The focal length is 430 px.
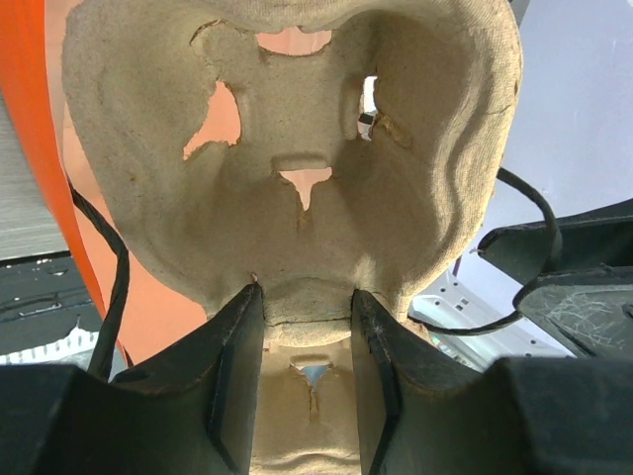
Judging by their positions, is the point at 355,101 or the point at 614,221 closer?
the point at 355,101

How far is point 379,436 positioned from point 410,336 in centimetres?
2.2

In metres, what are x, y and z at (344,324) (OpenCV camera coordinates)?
(0.010, 0.030, 0.146)

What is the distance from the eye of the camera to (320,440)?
0.149 metres

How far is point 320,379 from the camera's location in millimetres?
159

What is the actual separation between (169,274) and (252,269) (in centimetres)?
2.6

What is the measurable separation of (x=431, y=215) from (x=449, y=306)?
17.68 inches

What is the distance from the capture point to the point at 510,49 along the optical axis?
9.5 centimetres

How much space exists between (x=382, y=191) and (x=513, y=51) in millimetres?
56

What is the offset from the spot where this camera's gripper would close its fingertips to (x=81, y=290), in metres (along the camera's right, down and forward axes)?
(-0.240, 0.036, 0.288)

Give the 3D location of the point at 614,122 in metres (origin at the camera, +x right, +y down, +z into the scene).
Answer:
(0.454, -0.175, 0.649)

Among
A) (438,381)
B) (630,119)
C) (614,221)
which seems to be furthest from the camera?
(630,119)

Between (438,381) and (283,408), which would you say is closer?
(438,381)

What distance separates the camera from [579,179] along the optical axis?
70.1 cm

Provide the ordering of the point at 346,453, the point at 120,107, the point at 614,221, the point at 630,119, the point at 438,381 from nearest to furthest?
the point at 438,381 → the point at 120,107 → the point at 346,453 → the point at 614,221 → the point at 630,119

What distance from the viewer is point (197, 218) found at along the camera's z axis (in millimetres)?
136

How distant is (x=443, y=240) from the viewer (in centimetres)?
12.6

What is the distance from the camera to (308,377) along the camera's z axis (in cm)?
15.9

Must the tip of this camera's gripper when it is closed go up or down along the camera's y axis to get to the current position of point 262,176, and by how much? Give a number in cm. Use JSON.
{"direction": "up", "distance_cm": 4.0}

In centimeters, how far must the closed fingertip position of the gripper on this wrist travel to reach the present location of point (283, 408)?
4.4

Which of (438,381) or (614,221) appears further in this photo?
(614,221)

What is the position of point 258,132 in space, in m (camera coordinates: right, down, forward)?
(-0.019, -0.035, 0.142)

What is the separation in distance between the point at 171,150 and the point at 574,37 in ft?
2.502

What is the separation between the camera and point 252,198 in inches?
5.85

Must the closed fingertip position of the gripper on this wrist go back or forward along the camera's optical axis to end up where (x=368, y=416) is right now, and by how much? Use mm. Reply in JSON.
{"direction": "back", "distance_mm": 52}

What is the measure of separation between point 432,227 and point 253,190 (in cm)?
6.2

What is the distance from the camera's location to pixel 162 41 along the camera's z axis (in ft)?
0.342
